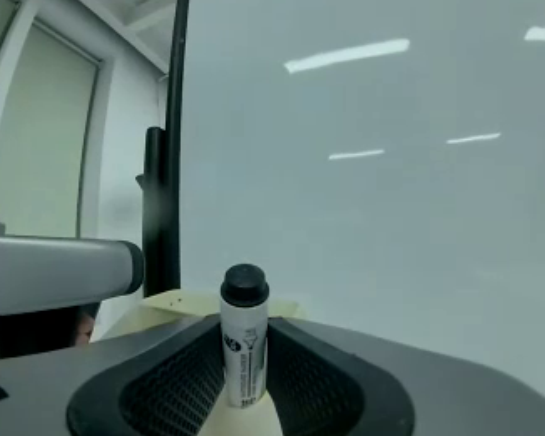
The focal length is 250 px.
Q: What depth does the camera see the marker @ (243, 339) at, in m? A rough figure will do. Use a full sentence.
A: From where the picture was taken, the marker @ (243, 339) is about 0.09 meters away.
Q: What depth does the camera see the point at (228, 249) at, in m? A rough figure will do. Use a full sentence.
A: From where the picture was taken, the point at (228, 249) is about 0.21 meters away.
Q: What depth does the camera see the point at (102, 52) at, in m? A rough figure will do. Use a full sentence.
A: From where the picture was taken, the point at (102, 52) is about 1.43 meters away.
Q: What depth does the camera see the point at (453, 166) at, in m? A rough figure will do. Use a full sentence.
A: From where the picture was taken, the point at (453, 166) is about 0.16 meters away.
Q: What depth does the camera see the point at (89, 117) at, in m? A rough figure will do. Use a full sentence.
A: From where the picture was taken, the point at (89, 117) is about 1.56 meters away.
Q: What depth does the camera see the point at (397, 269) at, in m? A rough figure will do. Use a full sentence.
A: From where the picture was taken, the point at (397, 269) is about 0.17 meters away.
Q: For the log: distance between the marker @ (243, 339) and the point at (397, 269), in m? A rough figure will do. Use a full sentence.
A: The distance from the marker @ (243, 339) to the point at (397, 269) is 0.13 meters.
